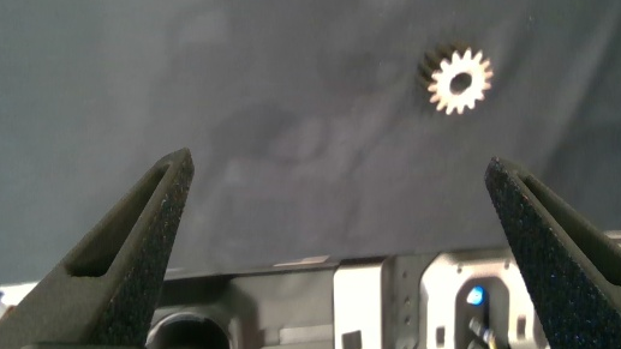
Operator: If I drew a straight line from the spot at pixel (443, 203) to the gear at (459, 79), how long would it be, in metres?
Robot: It comes to 0.119 metres.
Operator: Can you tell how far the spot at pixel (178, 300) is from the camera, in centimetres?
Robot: I'd say 39.1 centimetres.
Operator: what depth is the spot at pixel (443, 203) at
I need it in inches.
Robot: It's 13.1 inches away.
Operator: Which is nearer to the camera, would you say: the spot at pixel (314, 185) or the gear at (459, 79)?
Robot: The gear at (459, 79), I think.
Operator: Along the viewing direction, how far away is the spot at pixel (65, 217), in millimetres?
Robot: About 291 millimetres from the camera.
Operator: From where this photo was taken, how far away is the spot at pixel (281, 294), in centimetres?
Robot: 40.9 centimetres.
